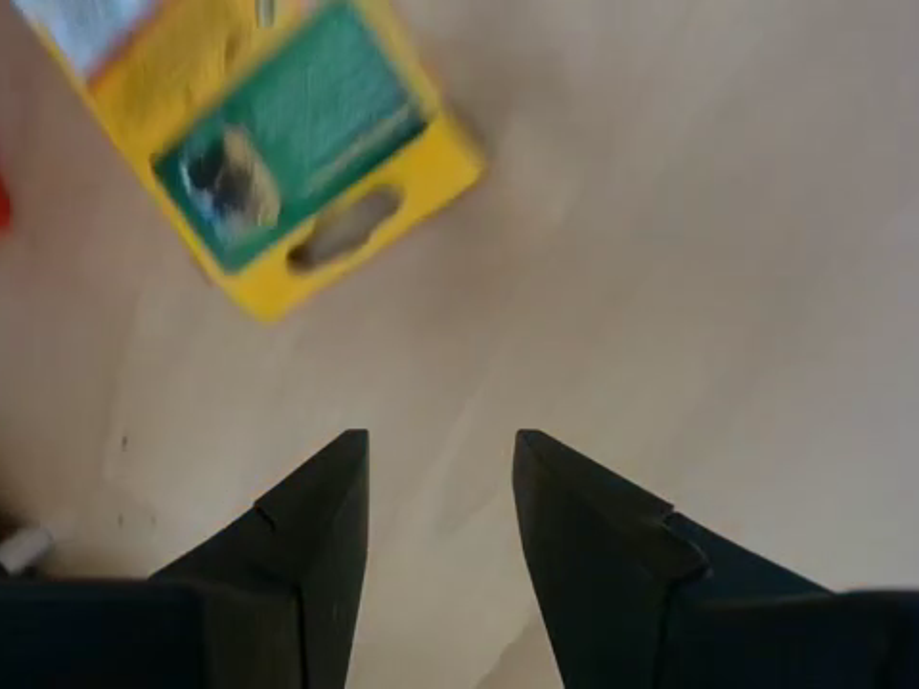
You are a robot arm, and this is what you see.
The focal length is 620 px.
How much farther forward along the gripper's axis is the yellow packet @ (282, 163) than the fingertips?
4.8 cm
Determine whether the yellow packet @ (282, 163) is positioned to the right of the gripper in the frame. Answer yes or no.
no
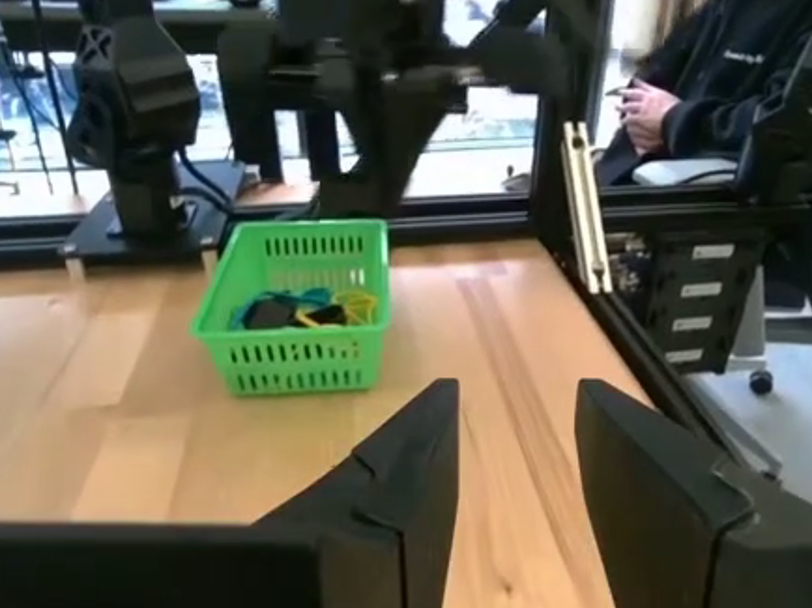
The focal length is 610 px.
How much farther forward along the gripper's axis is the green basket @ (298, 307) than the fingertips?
28.7 cm
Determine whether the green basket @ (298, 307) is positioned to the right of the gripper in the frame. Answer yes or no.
no
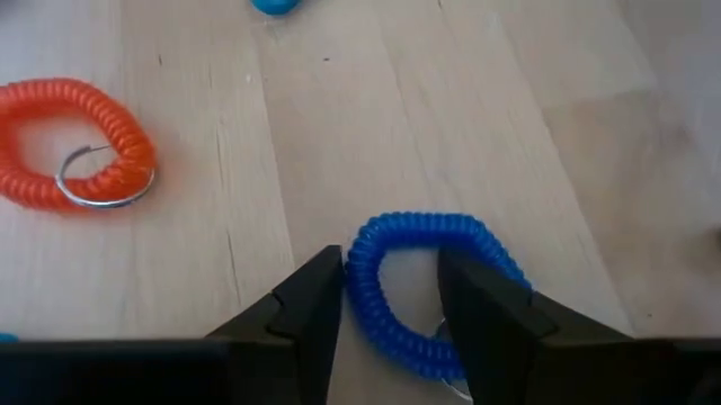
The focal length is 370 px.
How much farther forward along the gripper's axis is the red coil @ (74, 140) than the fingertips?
1.0 cm
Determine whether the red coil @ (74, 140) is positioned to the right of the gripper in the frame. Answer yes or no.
no
